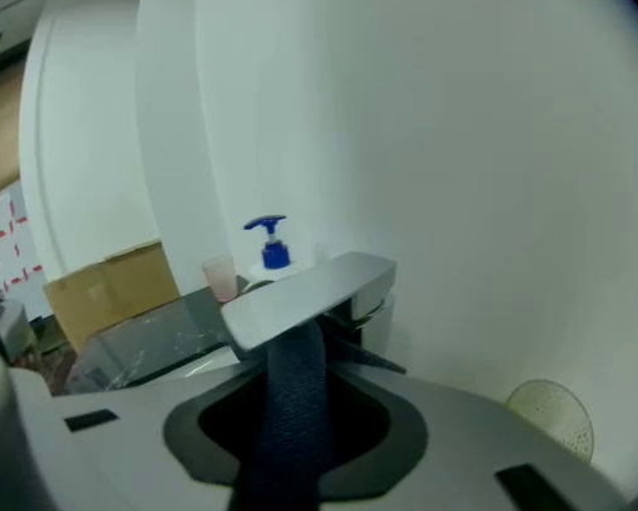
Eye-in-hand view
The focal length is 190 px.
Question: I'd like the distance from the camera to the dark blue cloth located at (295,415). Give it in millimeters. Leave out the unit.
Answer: 66

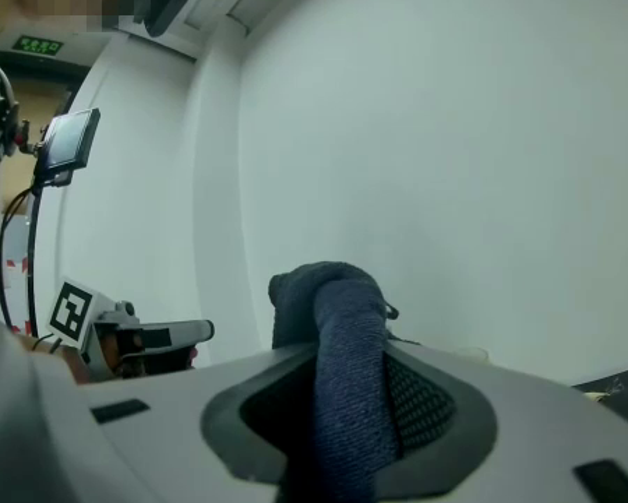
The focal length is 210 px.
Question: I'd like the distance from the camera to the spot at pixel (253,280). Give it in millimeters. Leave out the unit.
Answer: 787

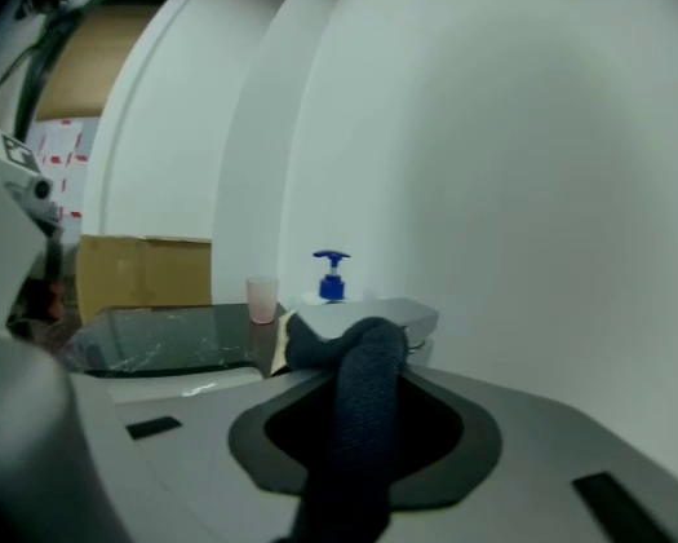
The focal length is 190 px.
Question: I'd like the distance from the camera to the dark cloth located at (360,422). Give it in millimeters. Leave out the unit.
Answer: 63

